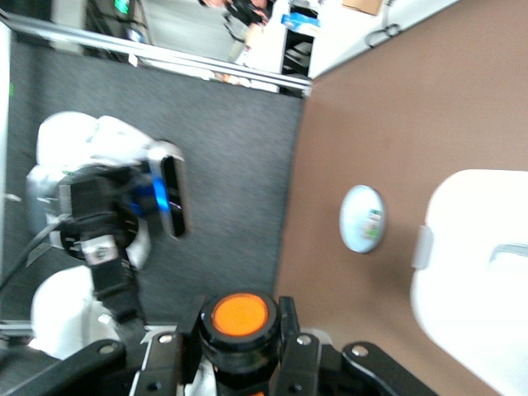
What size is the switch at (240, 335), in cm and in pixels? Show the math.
Actual span ≈ 3.5 cm
Endpoints: (240, 292), (240, 379)
Apparent span = 379 − 292 = 87 px
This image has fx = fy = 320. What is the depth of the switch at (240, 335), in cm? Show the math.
Distance = focal length × actual span ÷ apparent span = 320 × 3.5 ÷ 87 = 12.9 cm
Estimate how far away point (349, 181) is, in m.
1.00
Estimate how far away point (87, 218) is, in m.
0.30
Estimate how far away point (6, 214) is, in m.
1.28
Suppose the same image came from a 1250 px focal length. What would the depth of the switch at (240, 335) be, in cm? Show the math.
Distance = focal length × actual span ÷ apparent span = 1250 × 3.5 ÷ 87 = 50.3 cm
